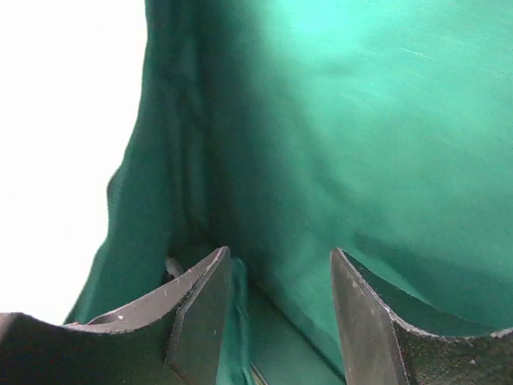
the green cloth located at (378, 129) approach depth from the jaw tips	0.03 m
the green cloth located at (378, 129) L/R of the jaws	Right
